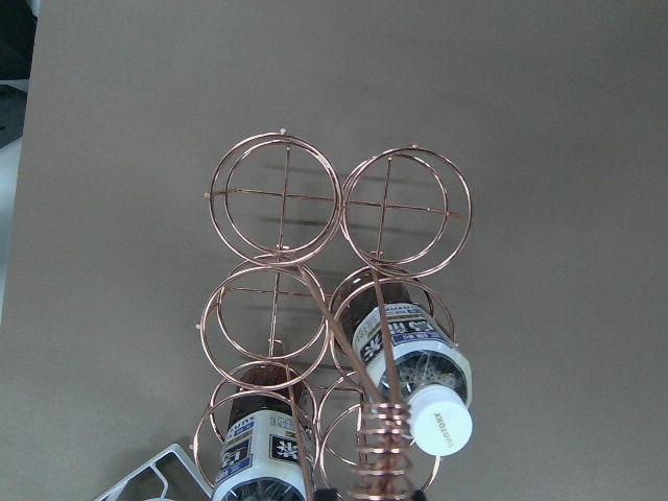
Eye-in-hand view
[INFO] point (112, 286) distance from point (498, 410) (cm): 41.1
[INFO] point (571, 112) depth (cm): 47.6
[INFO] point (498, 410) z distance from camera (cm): 50.3
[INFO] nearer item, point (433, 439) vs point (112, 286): point (433, 439)
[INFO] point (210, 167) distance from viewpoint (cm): 47.2
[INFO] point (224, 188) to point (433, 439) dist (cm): 31.0
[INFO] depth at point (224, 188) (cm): 47.4
